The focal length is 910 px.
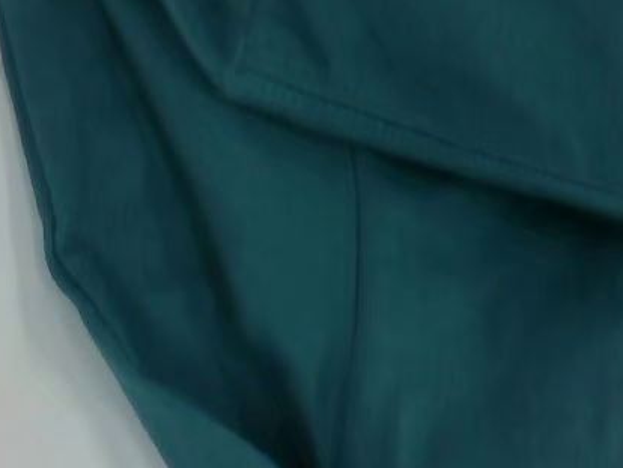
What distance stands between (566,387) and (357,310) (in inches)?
2.33

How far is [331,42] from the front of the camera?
9.48 inches

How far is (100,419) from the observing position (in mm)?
195

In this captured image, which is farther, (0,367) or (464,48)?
(464,48)

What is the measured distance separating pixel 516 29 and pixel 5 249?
0.516 ft

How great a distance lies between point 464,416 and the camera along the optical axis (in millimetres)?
221

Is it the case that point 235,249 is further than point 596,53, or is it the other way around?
point 596,53

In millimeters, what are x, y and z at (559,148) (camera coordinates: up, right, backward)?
(24, 68, -260)

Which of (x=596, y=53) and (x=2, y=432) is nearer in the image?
(x=2, y=432)

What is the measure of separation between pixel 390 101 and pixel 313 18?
0.096 feet

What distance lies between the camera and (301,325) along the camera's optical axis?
0.692 ft

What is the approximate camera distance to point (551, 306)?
244 millimetres

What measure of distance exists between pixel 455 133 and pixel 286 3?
0.184 ft

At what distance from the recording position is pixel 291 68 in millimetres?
233

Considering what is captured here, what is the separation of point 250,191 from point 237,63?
0.107ft

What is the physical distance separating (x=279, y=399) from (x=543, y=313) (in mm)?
79

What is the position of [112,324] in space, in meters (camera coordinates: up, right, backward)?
(-0.020, -0.044, -0.199)

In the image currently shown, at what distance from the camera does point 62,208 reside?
205 millimetres

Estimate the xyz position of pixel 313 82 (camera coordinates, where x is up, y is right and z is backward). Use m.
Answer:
(0.039, 0.001, -0.235)

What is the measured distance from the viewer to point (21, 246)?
0.663ft

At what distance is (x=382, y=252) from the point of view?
0.750ft
